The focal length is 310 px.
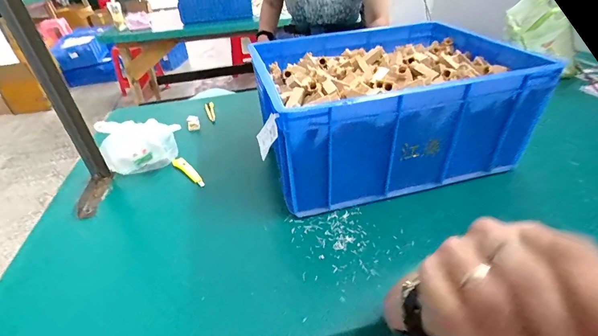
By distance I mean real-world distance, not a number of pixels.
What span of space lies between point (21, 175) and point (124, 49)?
1024 mm

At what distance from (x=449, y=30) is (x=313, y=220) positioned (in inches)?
21.17

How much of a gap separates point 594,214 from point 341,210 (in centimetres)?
59.6

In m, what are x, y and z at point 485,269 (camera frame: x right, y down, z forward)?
(0.086, 0.047, 0.145)

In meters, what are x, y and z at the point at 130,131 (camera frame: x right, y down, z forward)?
(-0.385, -0.084, 0.719)

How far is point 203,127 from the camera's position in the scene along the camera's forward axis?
92.9cm

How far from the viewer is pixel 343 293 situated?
1.562 ft

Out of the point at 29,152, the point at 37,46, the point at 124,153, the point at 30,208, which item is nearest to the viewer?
the point at 37,46

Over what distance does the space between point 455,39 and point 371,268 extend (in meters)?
0.556

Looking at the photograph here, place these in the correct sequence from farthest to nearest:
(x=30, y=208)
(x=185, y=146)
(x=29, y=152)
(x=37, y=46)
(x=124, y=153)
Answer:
(x=29, y=152)
(x=30, y=208)
(x=185, y=146)
(x=124, y=153)
(x=37, y=46)

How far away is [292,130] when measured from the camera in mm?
501

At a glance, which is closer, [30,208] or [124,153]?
[124,153]

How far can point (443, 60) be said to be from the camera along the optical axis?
0.669 metres

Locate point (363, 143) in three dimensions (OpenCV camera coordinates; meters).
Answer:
(0.112, -0.043, 0.547)

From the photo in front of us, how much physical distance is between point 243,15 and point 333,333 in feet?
6.394

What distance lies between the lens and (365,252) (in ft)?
1.739

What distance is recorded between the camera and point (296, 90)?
60.8 cm

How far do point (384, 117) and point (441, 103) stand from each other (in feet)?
0.323

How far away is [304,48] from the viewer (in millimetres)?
785

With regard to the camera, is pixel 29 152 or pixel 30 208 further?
pixel 29 152

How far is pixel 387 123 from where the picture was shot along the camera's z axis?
1.729 ft

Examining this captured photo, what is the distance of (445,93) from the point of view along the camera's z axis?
0.504m

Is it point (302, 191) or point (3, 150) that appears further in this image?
point (3, 150)
